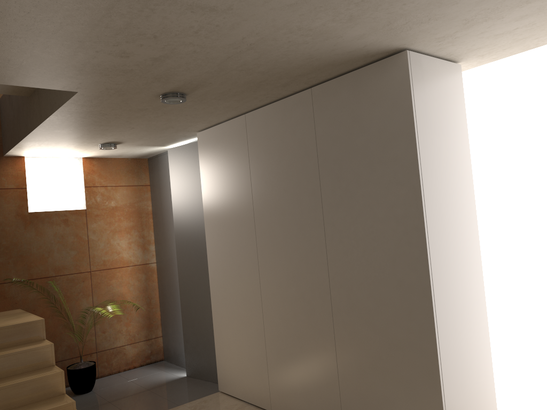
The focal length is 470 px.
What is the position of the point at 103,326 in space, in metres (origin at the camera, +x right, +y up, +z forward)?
(-1.95, -1.40, 5.44)

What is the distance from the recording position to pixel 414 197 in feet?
8.99

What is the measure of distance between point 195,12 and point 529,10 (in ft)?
5.42

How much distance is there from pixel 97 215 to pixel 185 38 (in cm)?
370

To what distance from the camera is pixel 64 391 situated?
374cm

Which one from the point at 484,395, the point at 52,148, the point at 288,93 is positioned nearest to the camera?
the point at 484,395

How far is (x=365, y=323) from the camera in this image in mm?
3073

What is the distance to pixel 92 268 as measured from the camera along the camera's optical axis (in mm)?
5416

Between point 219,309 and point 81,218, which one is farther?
point 81,218

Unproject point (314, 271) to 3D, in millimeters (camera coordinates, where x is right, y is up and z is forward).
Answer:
(294, -483, 3412)

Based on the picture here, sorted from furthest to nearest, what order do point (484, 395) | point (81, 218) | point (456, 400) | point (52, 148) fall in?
point (81, 218) > point (52, 148) > point (484, 395) > point (456, 400)

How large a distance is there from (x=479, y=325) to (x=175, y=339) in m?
3.69

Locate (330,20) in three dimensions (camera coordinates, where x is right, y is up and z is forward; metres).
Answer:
(0.27, 0.88, 2.26)

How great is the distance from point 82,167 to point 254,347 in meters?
2.99

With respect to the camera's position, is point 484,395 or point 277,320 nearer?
point 484,395

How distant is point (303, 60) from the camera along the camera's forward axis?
2.80 meters

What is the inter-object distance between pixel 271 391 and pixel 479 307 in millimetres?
1806

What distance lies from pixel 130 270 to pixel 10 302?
1294mm

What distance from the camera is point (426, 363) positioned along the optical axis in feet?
8.97

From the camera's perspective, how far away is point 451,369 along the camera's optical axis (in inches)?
108

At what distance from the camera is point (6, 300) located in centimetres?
485

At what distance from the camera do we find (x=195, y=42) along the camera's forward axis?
93.7 inches

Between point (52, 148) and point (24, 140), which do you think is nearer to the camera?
point (24, 140)
